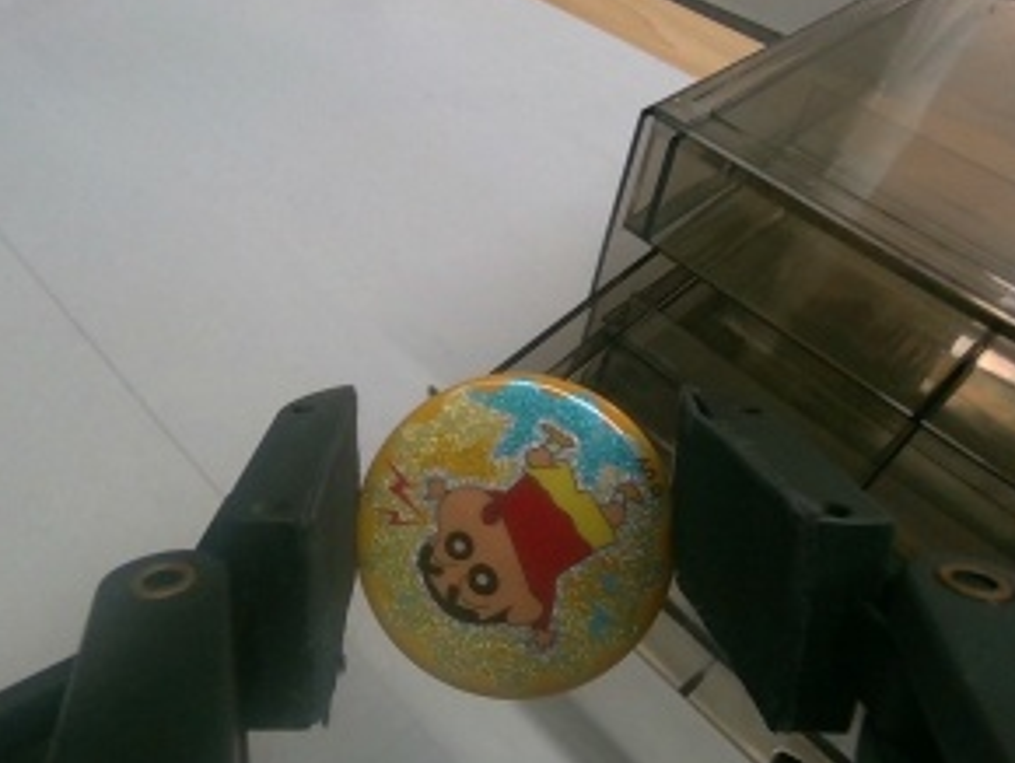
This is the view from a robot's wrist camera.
open gripper how much for the round badge? Use mm. Reply in plain English.
The round badge measures 35mm across.
distance from camera to the round badge? Use mm. Reply in plain English.
The camera sees the round badge at a depth of 84mm.
